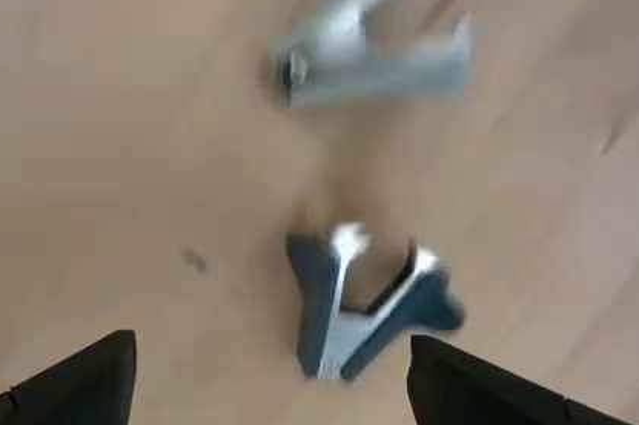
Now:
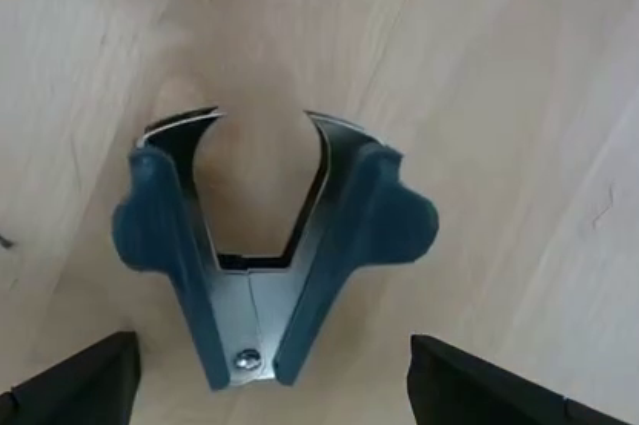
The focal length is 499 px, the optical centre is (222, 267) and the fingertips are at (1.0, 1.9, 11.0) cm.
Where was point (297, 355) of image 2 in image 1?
[357, 368]
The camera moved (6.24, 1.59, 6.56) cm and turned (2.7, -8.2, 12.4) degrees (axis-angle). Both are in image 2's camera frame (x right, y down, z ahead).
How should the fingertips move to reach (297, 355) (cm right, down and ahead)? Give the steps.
Same point in image 1: (357, 368)
Lens distortion: small
Without the rotation = (357, 368) rotated by (-2.7, 8.2, -12.4) degrees = (461, 357)
Disparity in x = 461 - 297 = 164 px
Pixels from centre = 461 - 222 = 239 px
Depth = (focal length × move right - pixels from centre × move ahead) / disparity = (499 × 6.24 - 239 × 6.56) / 164 = (3113.76 - 1567.84) / 164 = 1545.92 / 164 = 9.4 cm
Right of the camera = (x - centre x) × depth / focal length = (297 - 222) × 9.4 / 499 = 1.4 cm
Down from the camera = (y - centre y) × depth / focal length = (355 - 267) × 9.4 / 499 = 1.7 cm
From the fingertips = (right, down, depth) - fingertips = (1.4, 1.7, 9.4) - (1.0, 1.9, 11.0) = (0.4, -0.2, -1.6) cm
Would closing now pinch that exact spot? yes
